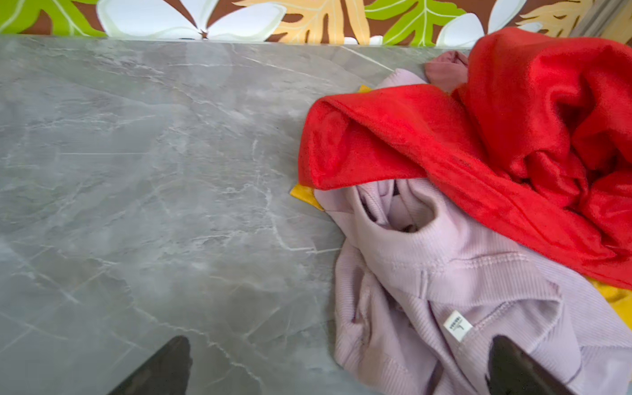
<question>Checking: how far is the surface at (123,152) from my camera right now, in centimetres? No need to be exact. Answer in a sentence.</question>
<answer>Its depth is about 28 cm.</answer>
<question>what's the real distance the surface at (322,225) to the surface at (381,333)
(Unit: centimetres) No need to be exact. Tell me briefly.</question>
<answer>Roughly 10 cm.</answer>
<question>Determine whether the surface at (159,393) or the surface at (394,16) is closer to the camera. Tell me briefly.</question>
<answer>The surface at (159,393).</answer>
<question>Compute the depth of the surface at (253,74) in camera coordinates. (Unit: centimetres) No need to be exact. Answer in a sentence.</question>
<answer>The surface at (253,74) sits about 37 cm away.</answer>
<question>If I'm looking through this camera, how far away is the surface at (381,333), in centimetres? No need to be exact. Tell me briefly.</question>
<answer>About 19 cm from the camera.</answer>
